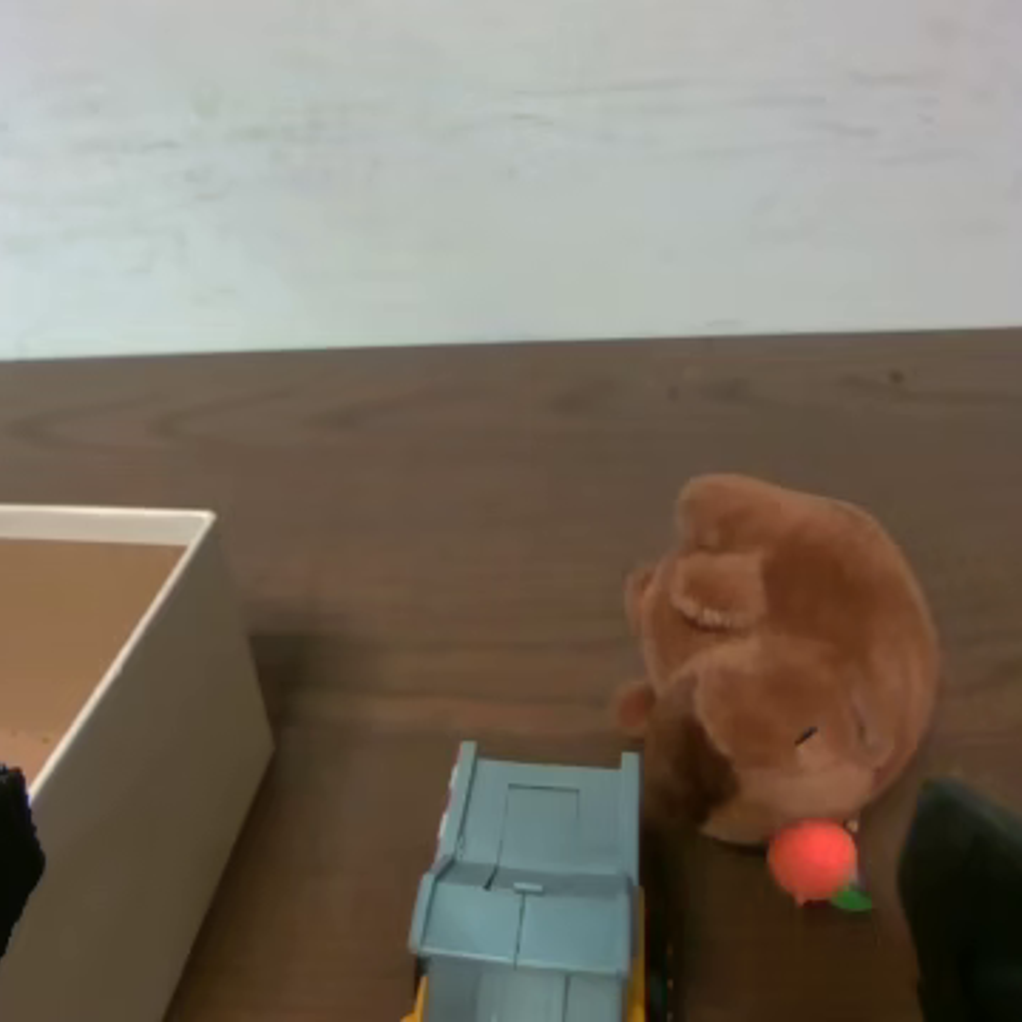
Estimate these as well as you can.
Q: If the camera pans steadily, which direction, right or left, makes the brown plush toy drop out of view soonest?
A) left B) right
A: A
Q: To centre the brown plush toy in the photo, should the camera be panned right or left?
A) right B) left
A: A
